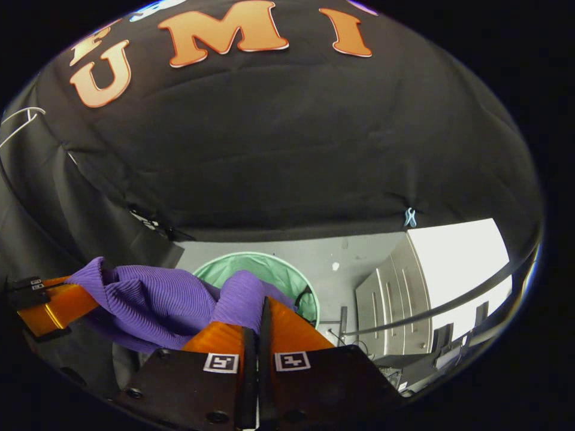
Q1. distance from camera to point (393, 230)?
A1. It's 128.8 centimetres away.

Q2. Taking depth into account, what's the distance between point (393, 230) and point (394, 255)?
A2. Best guess: 84.3 centimetres.

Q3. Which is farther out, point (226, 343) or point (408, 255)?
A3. It would be point (408, 255).

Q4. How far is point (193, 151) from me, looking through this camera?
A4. It's 62.4 centimetres away.

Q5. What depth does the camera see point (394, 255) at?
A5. It's about 56.7 centimetres away.

